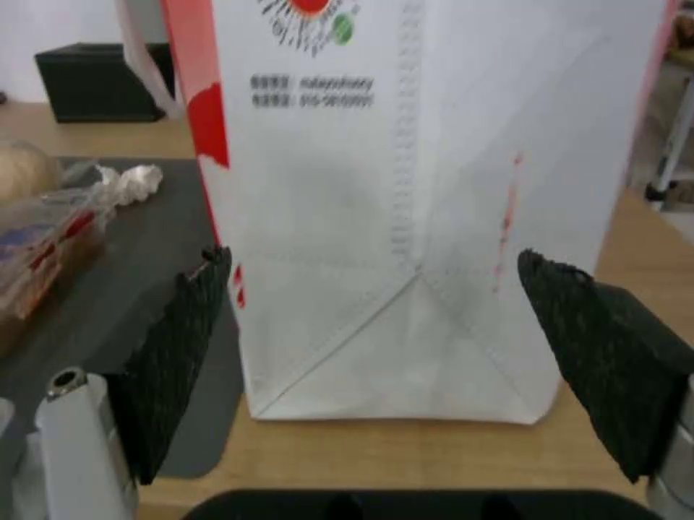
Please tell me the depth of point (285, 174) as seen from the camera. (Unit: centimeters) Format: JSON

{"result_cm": 17.4}

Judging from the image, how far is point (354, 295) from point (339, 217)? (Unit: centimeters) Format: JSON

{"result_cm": 3.6}

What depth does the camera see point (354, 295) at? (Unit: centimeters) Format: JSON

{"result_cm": 19.6}

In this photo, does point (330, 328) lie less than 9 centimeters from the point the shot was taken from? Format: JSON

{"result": false}

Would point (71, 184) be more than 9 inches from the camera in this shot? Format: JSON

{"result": true}

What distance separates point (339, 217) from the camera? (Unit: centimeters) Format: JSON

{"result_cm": 17.9}

